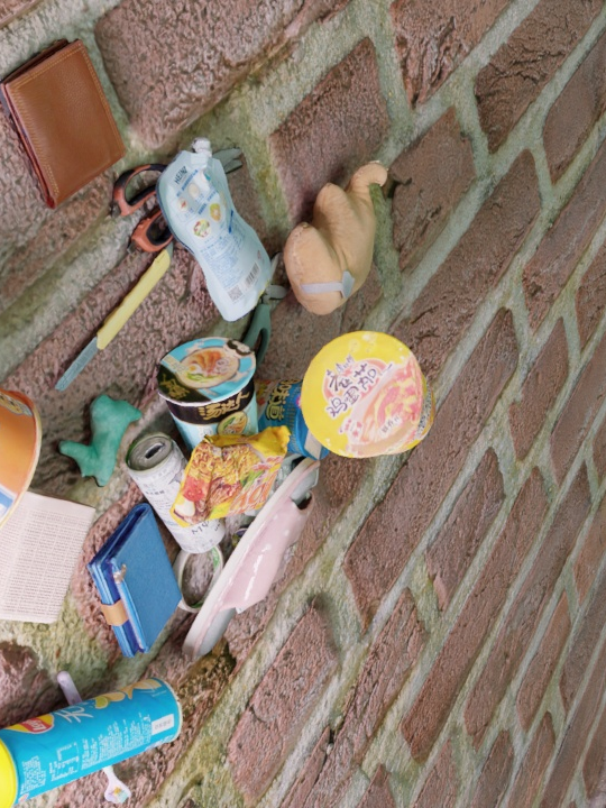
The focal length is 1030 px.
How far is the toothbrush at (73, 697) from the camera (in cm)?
107.4
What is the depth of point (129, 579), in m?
1.069
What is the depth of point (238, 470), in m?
1.052
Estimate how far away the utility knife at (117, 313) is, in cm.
103.0
